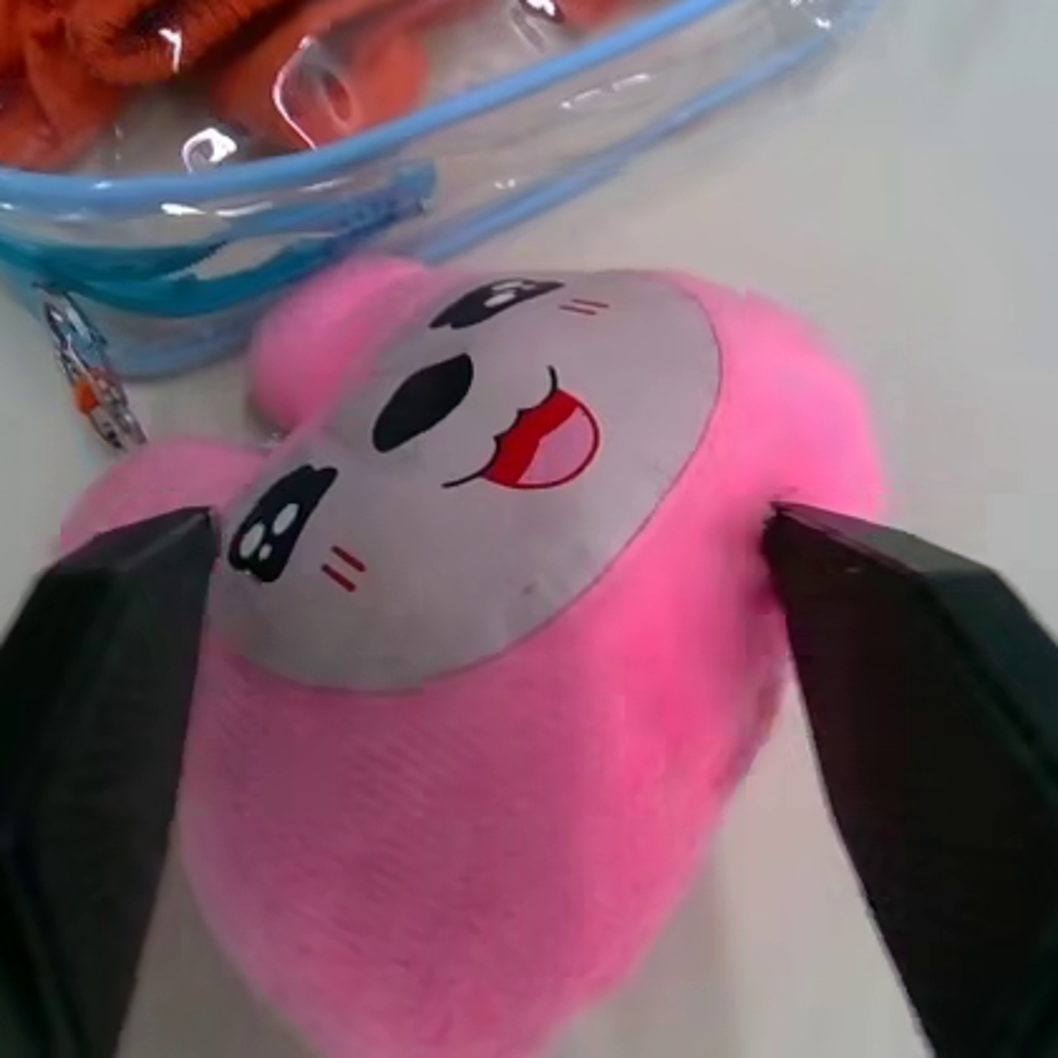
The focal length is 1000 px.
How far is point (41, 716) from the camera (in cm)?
6.4
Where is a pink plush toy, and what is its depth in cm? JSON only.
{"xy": [492, 666], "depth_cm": 8.9}
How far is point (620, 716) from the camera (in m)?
0.088
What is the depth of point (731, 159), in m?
0.186
